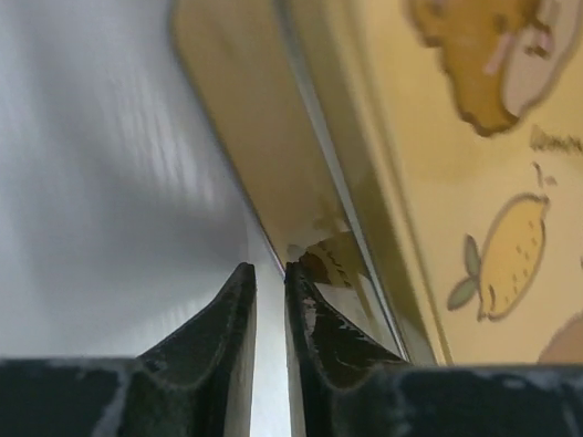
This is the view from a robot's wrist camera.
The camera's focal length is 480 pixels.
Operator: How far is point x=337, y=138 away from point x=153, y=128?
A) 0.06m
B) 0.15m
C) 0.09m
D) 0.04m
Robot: A) 0.06m
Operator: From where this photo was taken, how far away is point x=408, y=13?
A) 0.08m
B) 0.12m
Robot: A) 0.08m
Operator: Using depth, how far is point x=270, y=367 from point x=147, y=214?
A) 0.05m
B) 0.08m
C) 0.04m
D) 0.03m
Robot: B) 0.08m
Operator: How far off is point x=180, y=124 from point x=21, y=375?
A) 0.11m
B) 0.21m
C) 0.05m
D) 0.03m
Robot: A) 0.11m
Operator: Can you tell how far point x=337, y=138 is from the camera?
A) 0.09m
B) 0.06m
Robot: A) 0.09m
